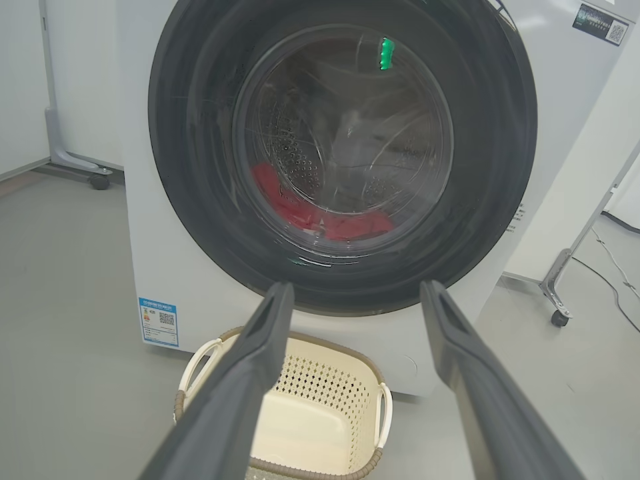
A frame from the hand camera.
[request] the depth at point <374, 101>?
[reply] 401 millimeters
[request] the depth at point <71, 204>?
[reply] 933 millimeters
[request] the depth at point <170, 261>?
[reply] 512 millimeters
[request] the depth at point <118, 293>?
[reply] 714 millimeters
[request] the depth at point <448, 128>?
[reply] 369 millimeters
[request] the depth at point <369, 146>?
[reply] 439 millimeters
